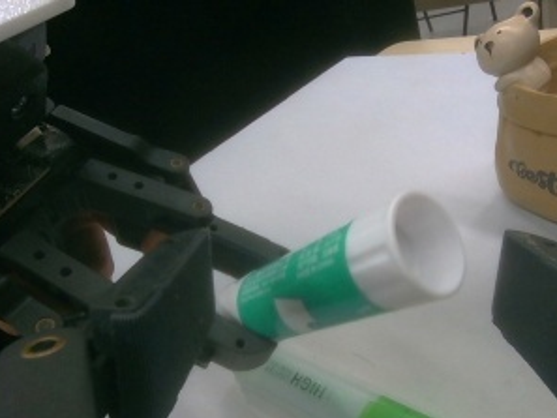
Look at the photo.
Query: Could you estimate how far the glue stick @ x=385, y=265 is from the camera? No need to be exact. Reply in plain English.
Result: As far as I can tell, the glue stick @ x=385, y=265 is 3 inches from the camera.
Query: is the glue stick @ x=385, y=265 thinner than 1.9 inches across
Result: Yes
